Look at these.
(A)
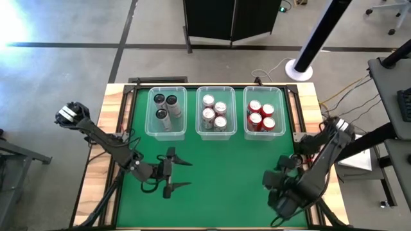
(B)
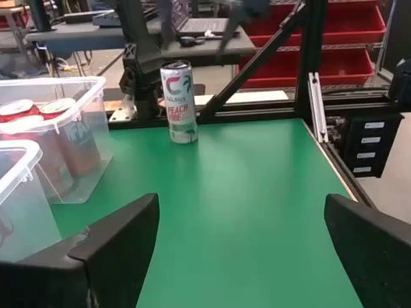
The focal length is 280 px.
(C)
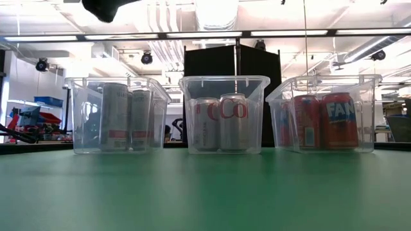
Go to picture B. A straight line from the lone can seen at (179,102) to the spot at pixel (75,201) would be 0.25 m long.
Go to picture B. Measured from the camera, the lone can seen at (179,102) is 0.53 m away.
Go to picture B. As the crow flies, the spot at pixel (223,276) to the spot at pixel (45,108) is 0.39 m.
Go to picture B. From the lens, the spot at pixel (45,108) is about 0.47 m away.
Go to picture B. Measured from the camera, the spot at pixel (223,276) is 0.33 m away.
